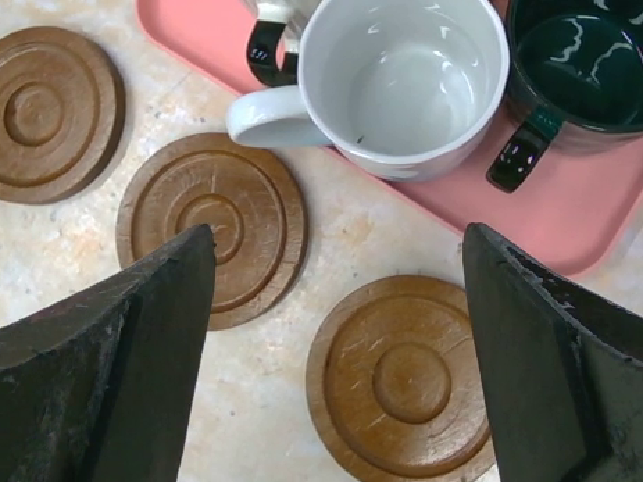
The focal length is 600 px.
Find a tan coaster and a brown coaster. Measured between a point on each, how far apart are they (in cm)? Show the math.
Tan coaster: at (40, 93), depth ≈ 36.3 cm
Brown coaster: at (217, 184), depth ≈ 34.0 cm
Difference across the image ≈ 12.5 cm
Depth difference = 36.3 - 34.0 = 2.3 cm
Total distance = √(difference across the image² + depth difference²) = √(12.5² + 2.3²) = 12.7 cm
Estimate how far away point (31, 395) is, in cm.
6.2
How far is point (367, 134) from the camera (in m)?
0.331
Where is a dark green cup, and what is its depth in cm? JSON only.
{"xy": [617, 18], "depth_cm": 30.8}
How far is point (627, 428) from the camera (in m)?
0.063
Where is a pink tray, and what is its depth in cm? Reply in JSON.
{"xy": [564, 215], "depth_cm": 31.6}
